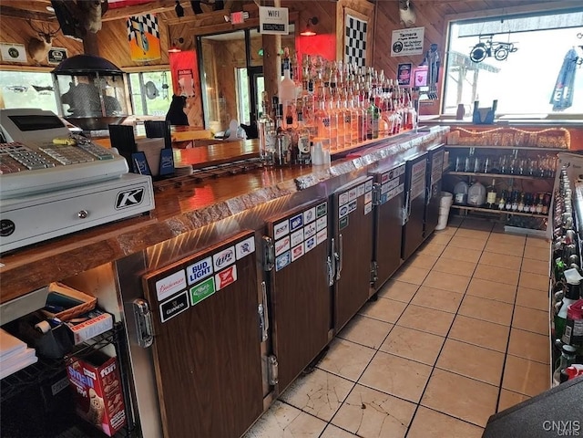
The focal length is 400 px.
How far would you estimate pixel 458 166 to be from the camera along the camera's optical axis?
15.6ft

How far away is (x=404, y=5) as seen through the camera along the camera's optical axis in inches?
204

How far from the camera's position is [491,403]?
2008mm

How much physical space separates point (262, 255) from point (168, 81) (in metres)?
8.49

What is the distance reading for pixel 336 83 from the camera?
2645 mm

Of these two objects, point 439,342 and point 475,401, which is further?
point 439,342

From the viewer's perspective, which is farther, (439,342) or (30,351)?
(439,342)

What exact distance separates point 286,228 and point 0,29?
970 cm

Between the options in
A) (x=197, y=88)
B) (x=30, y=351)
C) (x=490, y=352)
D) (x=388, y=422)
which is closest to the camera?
(x=30, y=351)

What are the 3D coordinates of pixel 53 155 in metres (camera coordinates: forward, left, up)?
(1.05, 0.63, 0.17)

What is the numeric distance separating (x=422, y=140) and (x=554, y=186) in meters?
1.63

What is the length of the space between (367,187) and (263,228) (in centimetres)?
101

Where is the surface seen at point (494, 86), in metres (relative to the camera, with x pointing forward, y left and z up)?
(5.13, -2.62, 1.71)

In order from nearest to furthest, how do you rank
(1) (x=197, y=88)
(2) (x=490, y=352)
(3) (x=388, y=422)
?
(3) (x=388, y=422) < (2) (x=490, y=352) < (1) (x=197, y=88)

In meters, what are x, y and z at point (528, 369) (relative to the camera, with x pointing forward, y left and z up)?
(2.25, -1.34, -0.85)

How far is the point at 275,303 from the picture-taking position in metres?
1.77

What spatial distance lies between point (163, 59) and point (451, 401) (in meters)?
8.81

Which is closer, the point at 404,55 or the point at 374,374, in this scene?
the point at 374,374

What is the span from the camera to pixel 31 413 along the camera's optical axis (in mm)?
1220

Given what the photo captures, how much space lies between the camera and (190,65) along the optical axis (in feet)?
26.3

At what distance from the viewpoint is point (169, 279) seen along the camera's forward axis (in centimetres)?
125

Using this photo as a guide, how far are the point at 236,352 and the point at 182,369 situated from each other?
0.27 meters

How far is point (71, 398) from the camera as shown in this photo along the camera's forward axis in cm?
133
